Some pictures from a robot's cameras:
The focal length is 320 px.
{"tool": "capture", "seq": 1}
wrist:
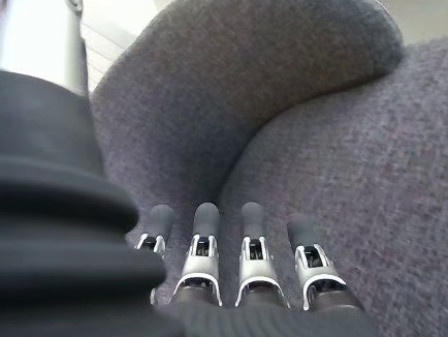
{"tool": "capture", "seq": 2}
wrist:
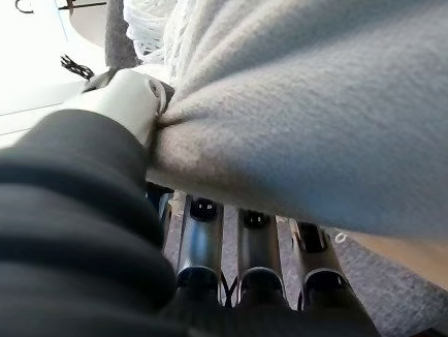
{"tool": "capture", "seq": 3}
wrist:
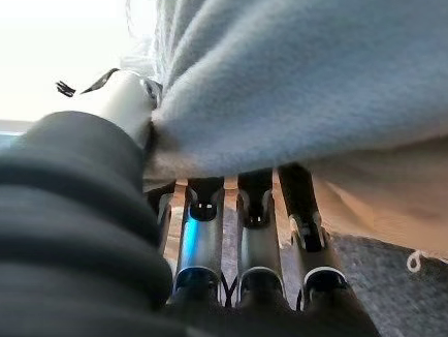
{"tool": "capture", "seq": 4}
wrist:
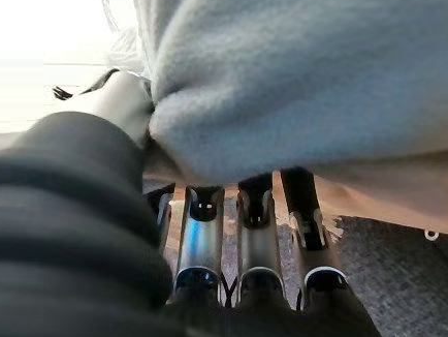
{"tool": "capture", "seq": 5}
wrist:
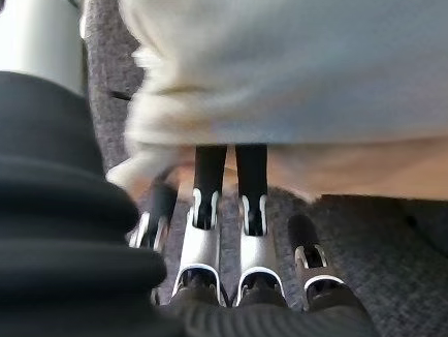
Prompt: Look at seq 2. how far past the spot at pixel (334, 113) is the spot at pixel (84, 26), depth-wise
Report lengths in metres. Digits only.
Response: 1.585

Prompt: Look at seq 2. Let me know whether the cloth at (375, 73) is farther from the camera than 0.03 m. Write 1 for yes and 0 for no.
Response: 1

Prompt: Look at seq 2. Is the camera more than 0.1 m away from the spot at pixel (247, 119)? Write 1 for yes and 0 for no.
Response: 0

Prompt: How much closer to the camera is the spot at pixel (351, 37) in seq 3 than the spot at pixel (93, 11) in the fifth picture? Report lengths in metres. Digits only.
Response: 0.299

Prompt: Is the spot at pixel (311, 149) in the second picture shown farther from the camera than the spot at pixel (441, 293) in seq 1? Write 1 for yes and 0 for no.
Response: 0

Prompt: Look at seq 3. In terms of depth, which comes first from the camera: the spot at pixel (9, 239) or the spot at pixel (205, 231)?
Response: spot at pixel (9, 239)

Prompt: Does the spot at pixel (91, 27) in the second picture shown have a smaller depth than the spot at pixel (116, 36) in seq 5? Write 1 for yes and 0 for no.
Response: 0

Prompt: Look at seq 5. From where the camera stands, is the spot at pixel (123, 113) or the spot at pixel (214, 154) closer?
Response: spot at pixel (214, 154)

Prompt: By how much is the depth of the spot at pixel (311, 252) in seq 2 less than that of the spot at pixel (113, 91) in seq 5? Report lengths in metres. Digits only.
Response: 0.287

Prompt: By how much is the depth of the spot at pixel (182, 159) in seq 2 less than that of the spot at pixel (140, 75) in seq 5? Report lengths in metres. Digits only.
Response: 0.289

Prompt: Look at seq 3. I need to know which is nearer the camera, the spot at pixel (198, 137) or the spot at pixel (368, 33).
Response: spot at pixel (368, 33)

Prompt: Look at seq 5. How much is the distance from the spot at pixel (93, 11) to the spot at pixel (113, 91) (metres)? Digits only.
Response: 0.093

